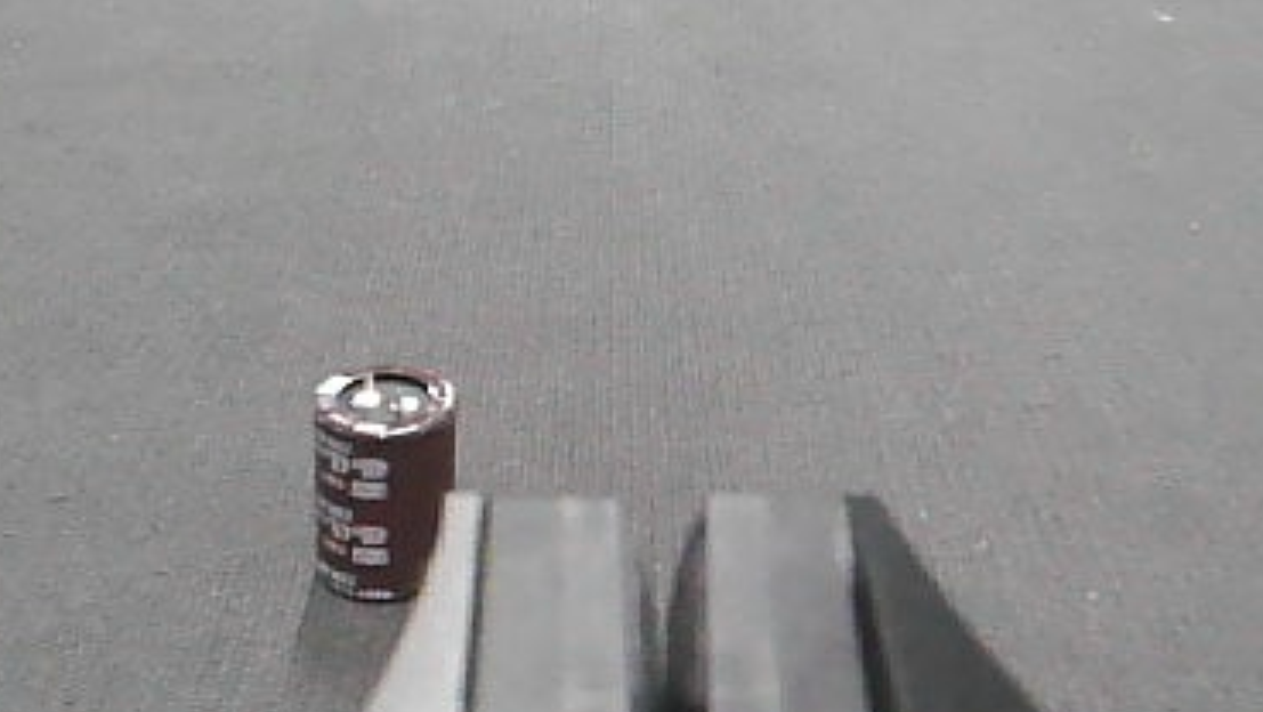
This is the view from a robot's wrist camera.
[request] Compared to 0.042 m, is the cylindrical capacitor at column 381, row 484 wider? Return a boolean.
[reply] False
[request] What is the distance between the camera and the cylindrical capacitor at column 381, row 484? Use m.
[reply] 0.365 m.
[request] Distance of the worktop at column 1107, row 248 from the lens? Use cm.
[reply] 56.6 cm.
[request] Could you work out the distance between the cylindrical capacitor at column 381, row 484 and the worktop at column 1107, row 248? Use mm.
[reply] 294 mm.
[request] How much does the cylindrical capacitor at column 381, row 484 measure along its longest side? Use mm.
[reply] 52 mm.
